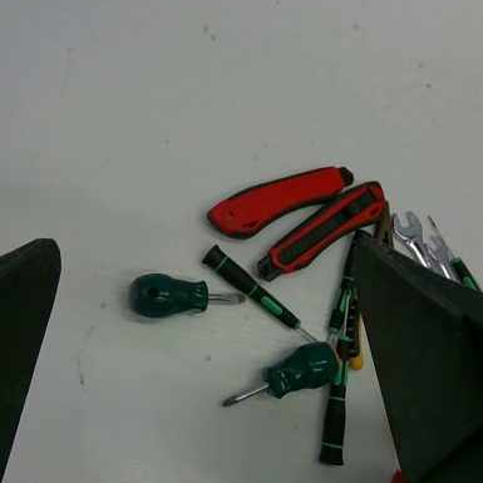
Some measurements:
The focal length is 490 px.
To center the gripper on the stubby green screwdriver @ (x=168, y=294), go left or right? Answer: Left for the stubby green screwdriver @ (x=168, y=294).
How much farther forward along the gripper's axis is the stubby green screwdriver @ (x=168, y=294) than the fingertips? Answer: Approx. 0.091 meters.
